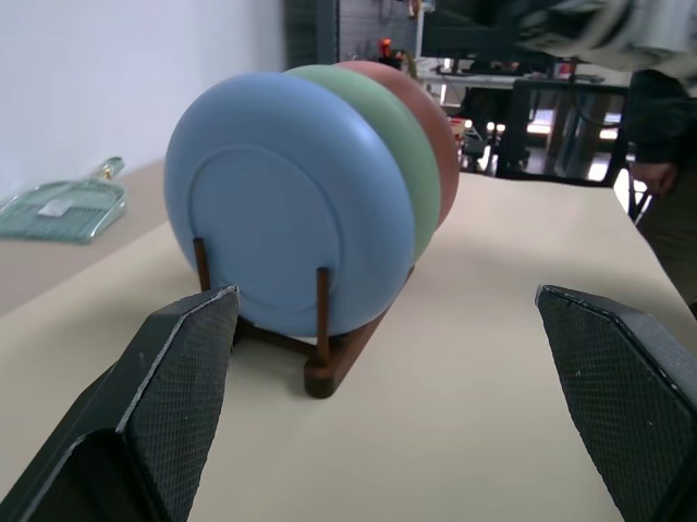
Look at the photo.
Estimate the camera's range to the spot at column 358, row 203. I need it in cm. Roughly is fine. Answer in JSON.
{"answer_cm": 24}
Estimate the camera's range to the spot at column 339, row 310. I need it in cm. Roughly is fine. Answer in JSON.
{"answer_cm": 28}
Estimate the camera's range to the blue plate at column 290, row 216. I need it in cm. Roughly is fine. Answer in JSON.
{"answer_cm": 26}
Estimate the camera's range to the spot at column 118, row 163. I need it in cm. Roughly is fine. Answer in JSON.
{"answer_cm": 65}
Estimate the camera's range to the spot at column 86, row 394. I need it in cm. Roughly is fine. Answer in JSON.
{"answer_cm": 6}
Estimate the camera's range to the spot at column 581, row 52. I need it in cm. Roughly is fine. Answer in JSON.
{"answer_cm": 36}
